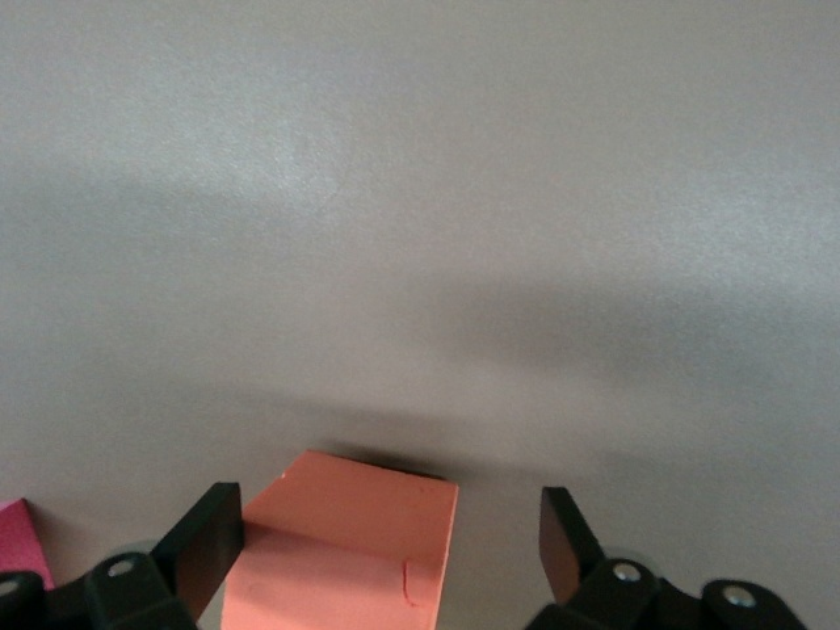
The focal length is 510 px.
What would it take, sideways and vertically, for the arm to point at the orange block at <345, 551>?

Left by 1.1 cm, then down by 0.0 cm

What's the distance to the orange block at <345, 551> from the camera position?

14.1 cm

